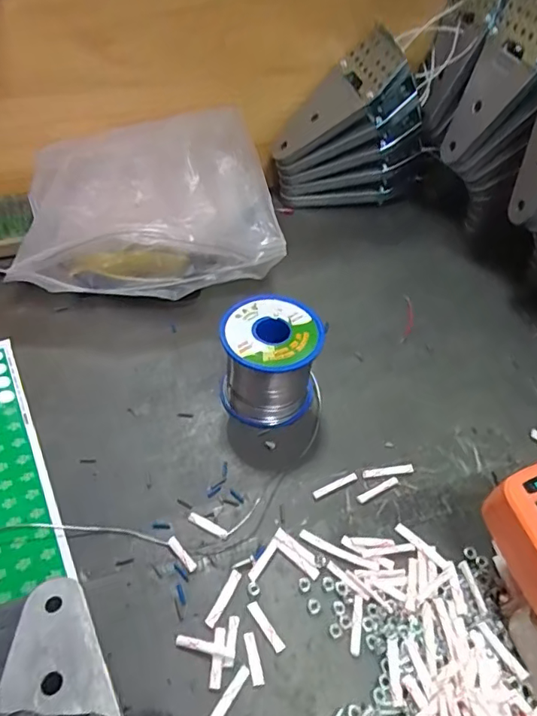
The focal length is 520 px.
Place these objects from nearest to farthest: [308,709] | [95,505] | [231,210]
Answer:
[308,709]
[95,505]
[231,210]

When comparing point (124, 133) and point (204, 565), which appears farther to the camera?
point (124, 133)

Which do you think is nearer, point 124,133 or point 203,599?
point 203,599

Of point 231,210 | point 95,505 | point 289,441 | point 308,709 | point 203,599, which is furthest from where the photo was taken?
point 231,210

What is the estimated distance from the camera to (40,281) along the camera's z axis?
38.2cm

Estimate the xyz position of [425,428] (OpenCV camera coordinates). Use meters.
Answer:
(0.111, 0.050, 0.367)

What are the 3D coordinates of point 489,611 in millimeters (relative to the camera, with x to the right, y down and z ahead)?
(118, 135, 275)

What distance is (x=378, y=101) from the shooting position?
464 millimetres

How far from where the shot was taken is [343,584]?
28.7 cm

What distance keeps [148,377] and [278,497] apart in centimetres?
12.9

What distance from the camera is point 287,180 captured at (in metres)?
0.526

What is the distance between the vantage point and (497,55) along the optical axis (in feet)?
1.422

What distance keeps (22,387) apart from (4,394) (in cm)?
1.3

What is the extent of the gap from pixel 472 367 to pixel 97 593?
0.309 m

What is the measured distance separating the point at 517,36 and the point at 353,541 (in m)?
0.420

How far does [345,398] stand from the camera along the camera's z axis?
1.247 feet

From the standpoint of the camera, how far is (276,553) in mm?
296

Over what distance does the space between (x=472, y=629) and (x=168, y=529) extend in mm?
172

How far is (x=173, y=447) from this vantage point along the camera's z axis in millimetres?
340

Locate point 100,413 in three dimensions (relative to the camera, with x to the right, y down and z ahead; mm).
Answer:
(-115, 38, 355)

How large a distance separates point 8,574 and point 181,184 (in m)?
0.290

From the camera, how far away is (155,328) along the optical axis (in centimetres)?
41.5

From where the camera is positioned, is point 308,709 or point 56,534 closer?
point 308,709
